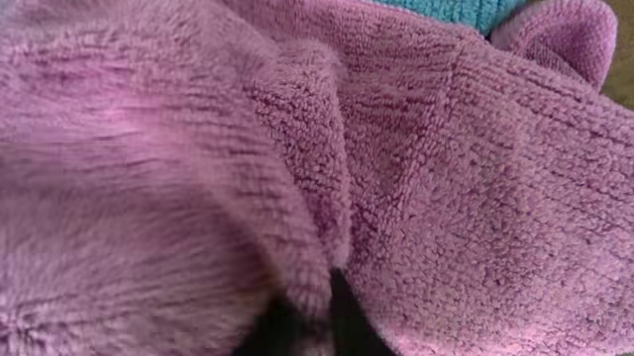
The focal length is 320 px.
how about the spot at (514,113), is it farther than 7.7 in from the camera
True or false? False.
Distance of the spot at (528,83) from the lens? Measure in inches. 4
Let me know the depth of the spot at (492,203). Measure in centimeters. 9
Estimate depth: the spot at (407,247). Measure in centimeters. 10
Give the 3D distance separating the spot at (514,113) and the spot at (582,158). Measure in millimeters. 23
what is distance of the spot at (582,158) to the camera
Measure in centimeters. 9
